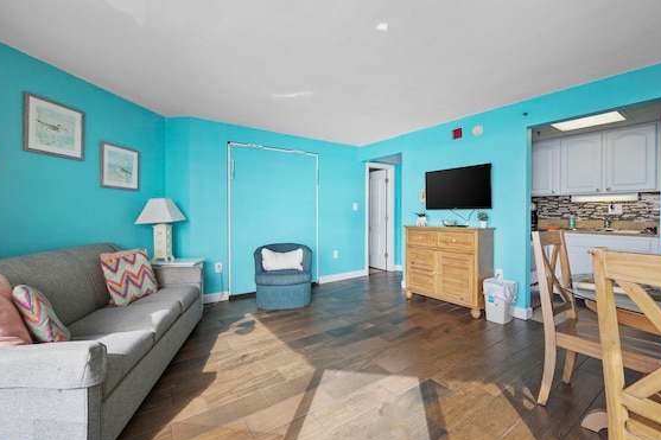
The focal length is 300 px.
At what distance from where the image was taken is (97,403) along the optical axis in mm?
1371

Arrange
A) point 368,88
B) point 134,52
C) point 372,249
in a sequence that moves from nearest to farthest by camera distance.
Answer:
point 134,52 < point 368,88 < point 372,249

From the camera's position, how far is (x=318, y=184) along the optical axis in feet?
15.5

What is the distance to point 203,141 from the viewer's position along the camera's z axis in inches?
147

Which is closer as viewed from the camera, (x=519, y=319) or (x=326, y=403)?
(x=326, y=403)

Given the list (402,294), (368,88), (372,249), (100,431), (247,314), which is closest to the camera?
(100,431)

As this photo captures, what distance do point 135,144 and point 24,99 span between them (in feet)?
3.56

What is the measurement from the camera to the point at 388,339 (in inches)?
106

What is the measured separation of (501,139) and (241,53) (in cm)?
279

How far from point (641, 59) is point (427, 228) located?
7.43 feet

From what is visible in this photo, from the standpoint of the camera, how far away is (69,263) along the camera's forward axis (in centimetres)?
217

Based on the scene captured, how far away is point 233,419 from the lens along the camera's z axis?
5.65ft

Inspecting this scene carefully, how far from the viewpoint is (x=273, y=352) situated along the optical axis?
2466 millimetres

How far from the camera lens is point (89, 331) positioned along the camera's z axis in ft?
6.11

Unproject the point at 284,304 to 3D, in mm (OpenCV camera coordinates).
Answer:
(-527, 961, 3502)

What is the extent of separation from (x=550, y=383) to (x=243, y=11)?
283 centimetres

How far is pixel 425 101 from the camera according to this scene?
123 inches

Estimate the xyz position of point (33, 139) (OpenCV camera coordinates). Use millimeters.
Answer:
(-2200, -600, 2260)

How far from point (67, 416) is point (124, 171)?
2447 mm

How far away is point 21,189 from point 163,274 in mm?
1197

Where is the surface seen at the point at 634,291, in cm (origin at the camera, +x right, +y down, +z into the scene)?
(101, 24, 101)

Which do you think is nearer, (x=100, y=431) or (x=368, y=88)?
(x=100, y=431)

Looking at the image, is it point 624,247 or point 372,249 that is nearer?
point 624,247
